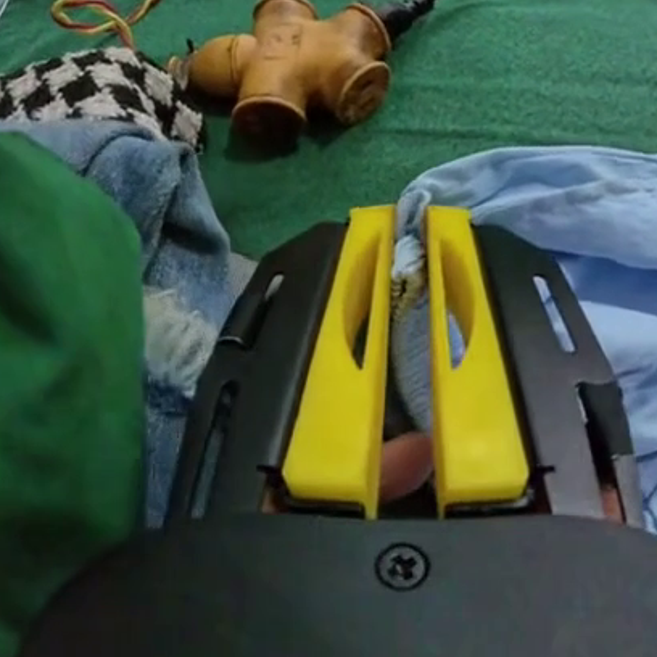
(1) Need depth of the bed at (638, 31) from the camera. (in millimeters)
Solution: 224 mm
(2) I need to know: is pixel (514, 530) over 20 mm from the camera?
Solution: yep
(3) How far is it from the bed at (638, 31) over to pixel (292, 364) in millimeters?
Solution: 340 mm
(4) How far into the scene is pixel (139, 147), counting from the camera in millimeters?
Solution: 108 mm
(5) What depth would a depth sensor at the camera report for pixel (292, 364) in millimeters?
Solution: 85 mm
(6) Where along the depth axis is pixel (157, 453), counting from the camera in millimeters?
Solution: 95 mm
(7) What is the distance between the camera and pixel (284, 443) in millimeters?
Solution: 75 mm
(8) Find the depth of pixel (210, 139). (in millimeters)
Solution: 245 mm
